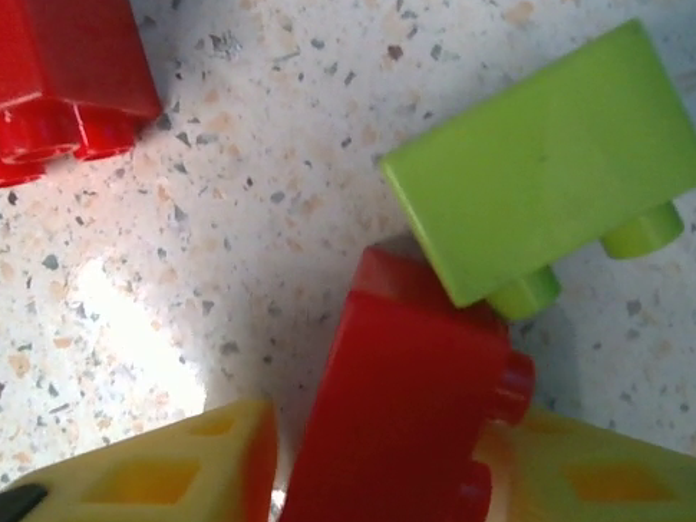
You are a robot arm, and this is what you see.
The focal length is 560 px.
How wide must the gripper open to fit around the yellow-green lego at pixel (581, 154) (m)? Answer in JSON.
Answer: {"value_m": 0.019}
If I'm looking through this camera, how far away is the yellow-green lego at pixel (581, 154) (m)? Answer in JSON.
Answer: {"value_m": 0.060}
